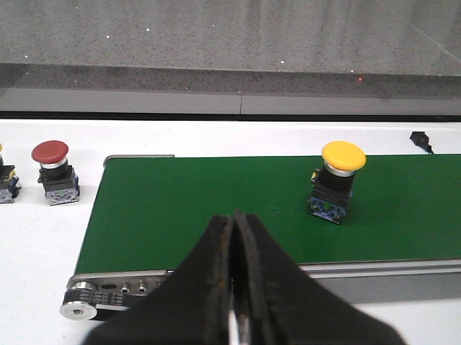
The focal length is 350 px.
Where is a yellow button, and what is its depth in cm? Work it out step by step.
Location: (344, 156)
Edge pixels: (322, 155), (364, 155)
Size in the image = 364 - 322 = 42 px
Real size ≈ 3.8 cm
Distance = focal length * real size / size in the image = 350 * 3.8 / 42 = 31.7 cm
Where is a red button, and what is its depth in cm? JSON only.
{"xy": [48, 152], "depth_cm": 40.3}
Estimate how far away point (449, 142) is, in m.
0.598
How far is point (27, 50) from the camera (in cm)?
55.2
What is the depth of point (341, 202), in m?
0.337
